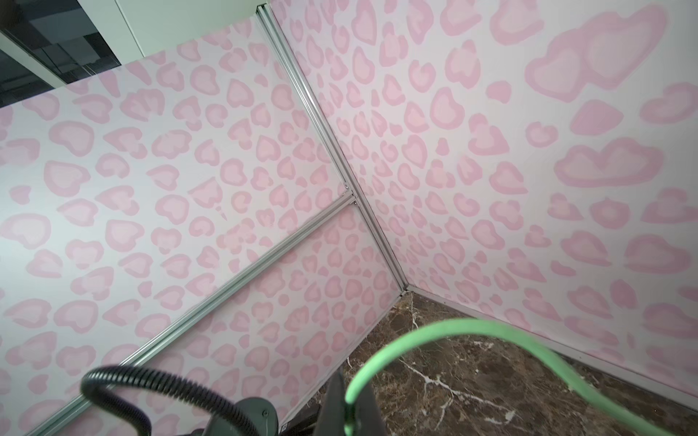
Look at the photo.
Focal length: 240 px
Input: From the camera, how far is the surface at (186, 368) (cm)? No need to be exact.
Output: 65 centimeters
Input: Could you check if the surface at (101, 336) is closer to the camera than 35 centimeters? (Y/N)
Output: N
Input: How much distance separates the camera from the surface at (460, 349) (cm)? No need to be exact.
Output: 61 centimeters
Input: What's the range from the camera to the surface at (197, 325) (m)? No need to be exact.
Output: 0.66 meters
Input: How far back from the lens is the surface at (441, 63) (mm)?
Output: 418 millimeters
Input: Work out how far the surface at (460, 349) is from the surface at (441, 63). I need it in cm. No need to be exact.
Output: 60 centimeters
